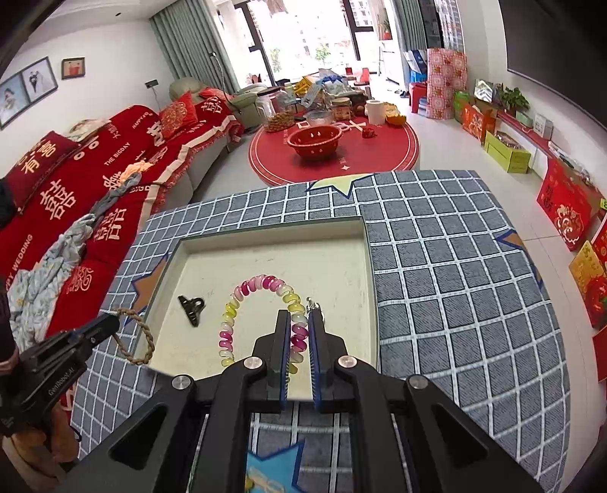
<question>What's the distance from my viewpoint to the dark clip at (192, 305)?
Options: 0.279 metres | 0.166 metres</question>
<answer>0.279 metres</answer>
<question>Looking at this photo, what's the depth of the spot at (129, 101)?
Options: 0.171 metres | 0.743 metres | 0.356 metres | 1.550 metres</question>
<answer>1.550 metres</answer>
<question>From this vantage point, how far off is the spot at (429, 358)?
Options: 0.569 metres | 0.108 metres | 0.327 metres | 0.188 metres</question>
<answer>0.188 metres</answer>
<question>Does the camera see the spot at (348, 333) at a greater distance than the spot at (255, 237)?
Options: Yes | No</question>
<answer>No</answer>
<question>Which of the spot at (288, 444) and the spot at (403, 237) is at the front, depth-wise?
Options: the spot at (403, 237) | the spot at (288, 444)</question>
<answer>the spot at (288, 444)</answer>
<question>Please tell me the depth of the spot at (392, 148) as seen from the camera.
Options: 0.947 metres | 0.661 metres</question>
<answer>0.661 metres</answer>
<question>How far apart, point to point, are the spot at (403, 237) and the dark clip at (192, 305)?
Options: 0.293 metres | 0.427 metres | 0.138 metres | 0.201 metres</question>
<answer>0.293 metres</answer>
